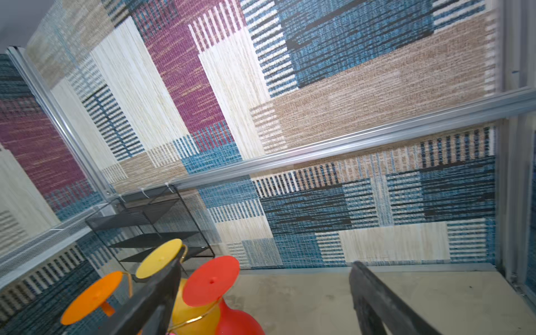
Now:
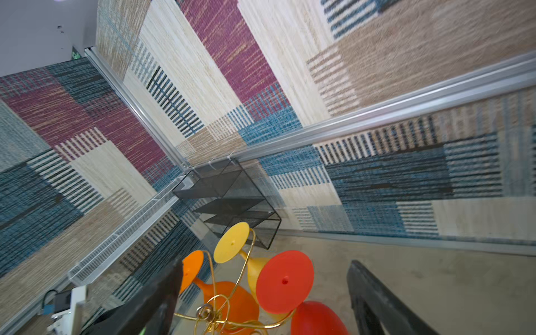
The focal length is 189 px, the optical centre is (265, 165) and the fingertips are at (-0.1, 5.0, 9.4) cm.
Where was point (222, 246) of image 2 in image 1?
[148, 263]
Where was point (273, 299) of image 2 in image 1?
[199, 296]
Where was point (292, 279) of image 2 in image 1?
[218, 279]
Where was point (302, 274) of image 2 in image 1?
[229, 274]
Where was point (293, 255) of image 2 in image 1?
[223, 260]
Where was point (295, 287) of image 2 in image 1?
[221, 284]
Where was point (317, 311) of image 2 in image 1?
[240, 318]
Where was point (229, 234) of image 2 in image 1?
[158, 252]
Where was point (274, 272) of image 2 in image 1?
[203, 275]
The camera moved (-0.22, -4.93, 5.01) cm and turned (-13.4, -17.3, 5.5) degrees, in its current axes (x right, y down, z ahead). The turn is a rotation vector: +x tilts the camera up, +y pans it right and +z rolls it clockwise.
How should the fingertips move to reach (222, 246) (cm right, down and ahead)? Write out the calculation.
Same point in image 1: (148, 263)
Lens distortion: small
Without the rotation = (148, 263) rotated by (13.4, 17.3, -5.5) degrees = (228, 211)
Shift in y = 211 - 246 = -35 px
Pixels from centre = 211 - 165 = 46 px
Depth = (focal length * move down - pixels from centre * move ahead) / shift = (189 * (-4.93) - 46 * 5.01) / (-35) = (-931.77 - 230.46) / (-35) = -1162.23 / (-35) = 33.2 cm
Right of the camera: about -7.5 cm
Down from the camera: about 13.4 cm
Offset = (right, down, depth) - fingertips = (-7.5, 13.4, 33.2) - (-0.1, 5.0, 9.4) = (-7.4, 8.4, 23.8) cm
Would the fingertips close on that exact spot? no
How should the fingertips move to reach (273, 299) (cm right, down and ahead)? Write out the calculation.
Same point in image 1: (199, 296)
Lens distortion: small
Without the rotation = (199, 296) rotated by (13.4, 17.3, -5.5) degrees = (271, 237)
Shift in y = 237 - 299 = -62 px
Pixels from centre = 237 - 165 = 72 px
Depth = (focal length * move down - pixels from centre * move ahead) / shift = (189 * (-4.93) - 72 * 5.01) / (-62) = (-931.77 - 360.72) / (-62) = -1292.49 / (-62) = 20.8 cm
Right of the camera: about 1.0 cm
Down from the camera: about 13.9 cm
Offset = (right, down, depth) - fingertips = (1.0, 13.9, 20.8) - (-0.1, 5.0, 9.4) = (1.1, 8.9, 11.4) cm
Would the fingertips close on that exact spot? no
